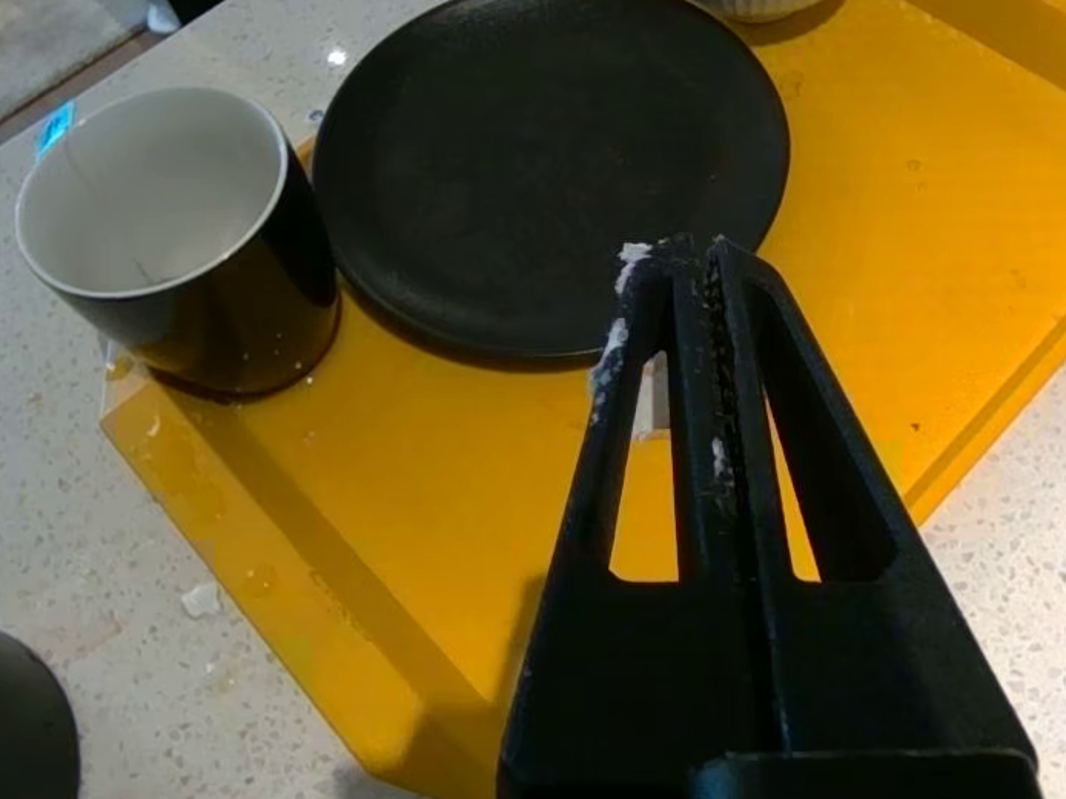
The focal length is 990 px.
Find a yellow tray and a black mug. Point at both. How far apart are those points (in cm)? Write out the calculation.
Yellow tray: at (1008, 214), depth ≈ 41.7 cm
Black mug: at (163, 214), depth ≈ 37.4 cm
Offset across the image ≈ 34.0 cm
Depth offset = 41.7 − 37.4 = 4.3 cm
Total distance = √(offset across the image² + depth offset²) = √(34.0² + 4.3²) = 34.3 cm
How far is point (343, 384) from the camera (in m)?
0.392
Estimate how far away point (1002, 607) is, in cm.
33.4
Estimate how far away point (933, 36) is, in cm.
47.5
